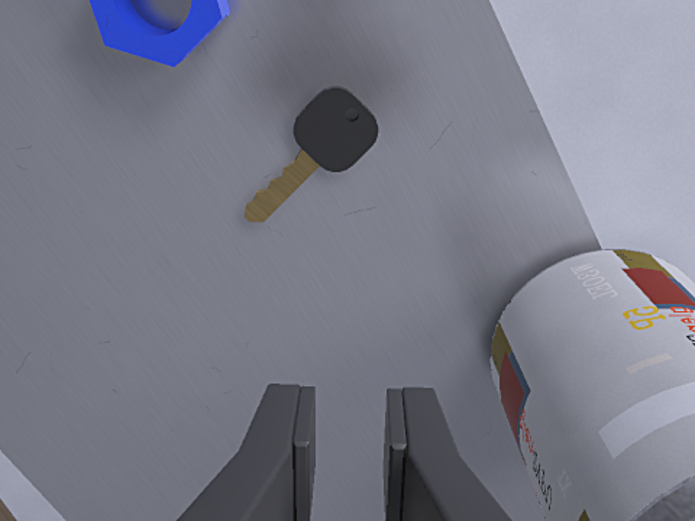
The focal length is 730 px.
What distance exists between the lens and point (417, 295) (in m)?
0.242

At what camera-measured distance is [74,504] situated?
0.273 m

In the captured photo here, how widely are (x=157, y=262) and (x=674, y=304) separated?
0.155 meters

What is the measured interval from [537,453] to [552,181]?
85mm

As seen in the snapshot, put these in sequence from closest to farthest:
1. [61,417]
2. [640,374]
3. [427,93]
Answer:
1. [640,374]
2. [427,93]
3. [61,417]

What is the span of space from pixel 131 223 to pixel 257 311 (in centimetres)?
5.0

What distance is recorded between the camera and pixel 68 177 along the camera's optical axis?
8.78 inches

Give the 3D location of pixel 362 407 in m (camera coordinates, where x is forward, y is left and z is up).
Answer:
(0.259, -0.005, -0.052)

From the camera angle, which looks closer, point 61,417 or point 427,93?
point 427,93

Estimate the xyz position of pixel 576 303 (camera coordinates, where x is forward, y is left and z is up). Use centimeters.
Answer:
(20.9, -6.6, -1.2)

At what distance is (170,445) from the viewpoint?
26.3 cm

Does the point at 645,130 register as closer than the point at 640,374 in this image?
No

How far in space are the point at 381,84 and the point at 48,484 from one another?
0.619 ft

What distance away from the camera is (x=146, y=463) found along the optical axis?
266mm

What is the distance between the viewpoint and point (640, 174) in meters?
0.227

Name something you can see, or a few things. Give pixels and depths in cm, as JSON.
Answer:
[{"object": "can", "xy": [647, 398], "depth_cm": 16.4}, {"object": "key", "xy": [319, 146], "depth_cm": 21.7}]

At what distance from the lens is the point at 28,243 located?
23.1 cm

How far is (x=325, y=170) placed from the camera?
0.224 metres
